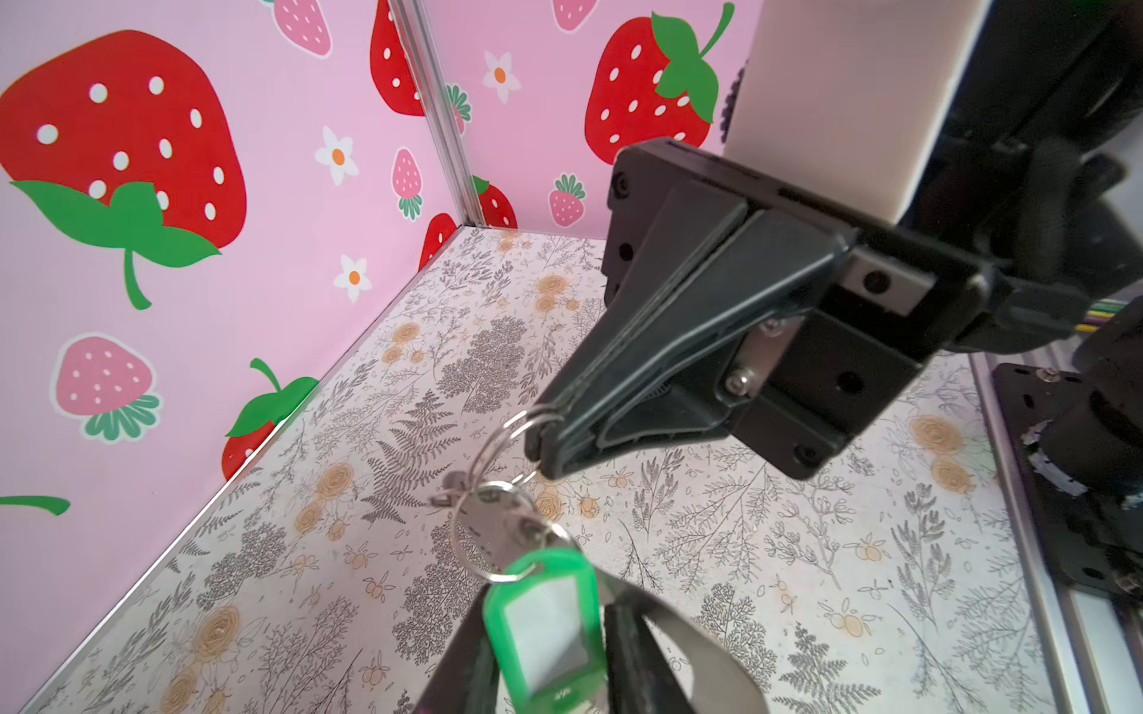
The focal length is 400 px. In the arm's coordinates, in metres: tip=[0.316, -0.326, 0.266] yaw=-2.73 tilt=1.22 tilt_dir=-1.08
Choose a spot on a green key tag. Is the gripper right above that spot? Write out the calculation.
Green key tag: pixel (542, 611)
Where the gripper would land: (551, 606)
Error right in the picture ≈ 0.001 m
Error up in the picture ≈ -0.005 m
Picture right, in the arm's axes = (cos(yaw), sin(yaw)) = (cos(-2.73), sin(-2.73)) = (-0.916, -0.400)
Picture up, in the arm's axes = (-sin(yaw), cos(yaw)) = (0.400, -0.916)
Move = error right × picture right + error up × picture up = 0.001 × (-0.916, -0.400) + (-0.005) × (0.400, -0.916) = (-0.003, 0.004) m
New position = tip + move = (0.316, -0.326) + (-0.003, 0.004) = (0.313, -0.322) m
Distance to move = √((-0.003)² + 0.004²) = 0.005 m
Lined up (within 0.02 m)? 0.005 < 0.02, so yes
